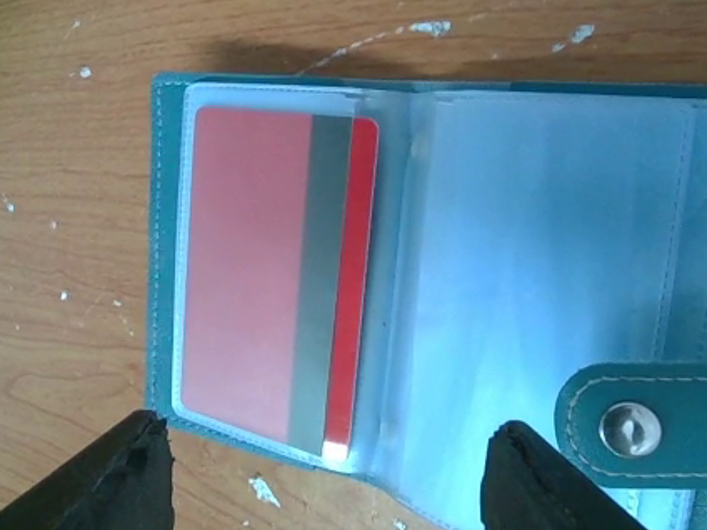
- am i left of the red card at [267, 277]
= No
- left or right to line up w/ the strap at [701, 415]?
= right
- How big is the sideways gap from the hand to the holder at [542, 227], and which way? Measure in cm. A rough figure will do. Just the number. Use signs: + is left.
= -4
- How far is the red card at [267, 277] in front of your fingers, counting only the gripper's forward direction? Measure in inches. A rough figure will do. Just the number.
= 3
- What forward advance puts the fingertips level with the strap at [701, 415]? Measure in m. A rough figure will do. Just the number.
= 0.01
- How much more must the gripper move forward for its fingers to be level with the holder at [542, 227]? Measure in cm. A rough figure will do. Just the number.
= 4
